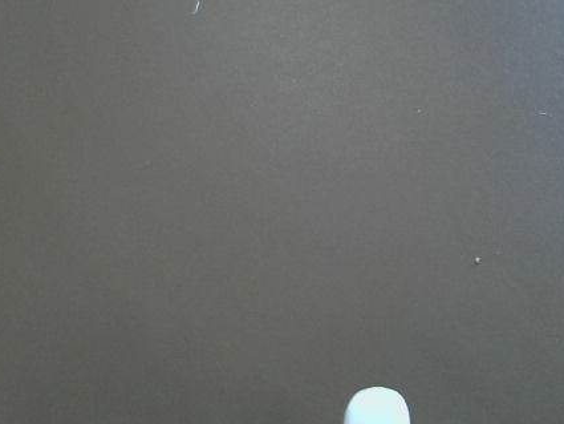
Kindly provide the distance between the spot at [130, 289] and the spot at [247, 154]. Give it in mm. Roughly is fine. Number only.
86
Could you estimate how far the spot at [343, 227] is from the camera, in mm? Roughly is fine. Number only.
280
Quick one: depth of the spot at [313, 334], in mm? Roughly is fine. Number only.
267
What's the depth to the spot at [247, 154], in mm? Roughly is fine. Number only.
308
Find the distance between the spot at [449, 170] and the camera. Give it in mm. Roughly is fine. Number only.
277
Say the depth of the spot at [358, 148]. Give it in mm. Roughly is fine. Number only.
293
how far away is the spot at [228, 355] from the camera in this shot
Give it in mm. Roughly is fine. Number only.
274
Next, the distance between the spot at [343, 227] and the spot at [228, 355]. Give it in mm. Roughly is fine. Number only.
76
